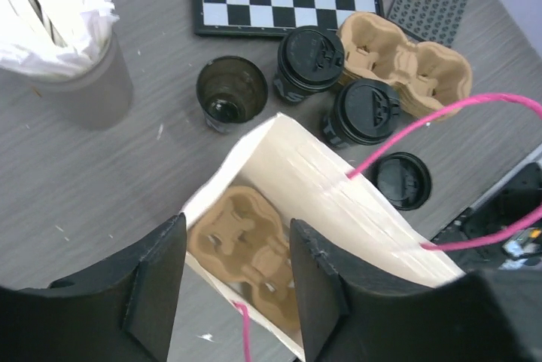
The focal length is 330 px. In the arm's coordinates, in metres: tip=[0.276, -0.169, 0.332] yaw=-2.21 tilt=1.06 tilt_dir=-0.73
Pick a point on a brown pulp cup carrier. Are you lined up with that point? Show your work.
Brown pulp cup carrier: at (239, 245)
Where the gripper would land if it went straight down: (207, 235)
Error right in the picture ≈ 0.041 m
Error up in the picture ≈ -0.012 m
Picture right, in the arm's axes = (cos(yaw), sin(yaw)) = (cos(-2.21), sin(-2.21)) = (-0.597, -0.803)
Picture up, in the arm's axes = (-sin(yaw), cos(yaw)) = (0.803, -0.597)
Move = error right · picture right + error up · picture up = 0.041 · (-0.597, -0.803) + (-0.012) · (0.803, -0.597) = (-0.034, -0.026) m
Goal = tip + move = (0.276, -0.169) + (-0.034, -0.026) = (0.242, -0.195) m
Distance to move = √((-0.034)² + (-0.026)²) = 0.043 m
Lined up (within 0.02 m)? 0.043 ≥ 0.02, so no
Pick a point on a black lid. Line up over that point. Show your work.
Black lid: at (314, 49)
Where the gripper would land if it went straight down: (207, 235)
Error right in the picture ≈ 0.130 m
Error up in the picture ≈ 0.235 m
Picture right, in the arm's axes = (cos(yaw), sin(yaw)) = (cos(-2.21), sin(-2.21)) = (-0.597, -0.803)
Picture up, in the arm's axes = (-sin(yaw), cos(yaw)) = (0.803, -0.597)
Move = error right · picture right + error up · picture up = 0.130 · (-0.597, -0.803) + 0.235 · (0.803, -0.597) = (0.111, -0.245) m
Goal = tip + move = (0.276, -0.169) + (0.111, -0.245) = (0.387, -0.414) m
Distance to move = √(0.111² + (-0.245)²) = 0.269 m
Already lined up (within 0.02 m)? 0.269 ≥ 0.02, so no
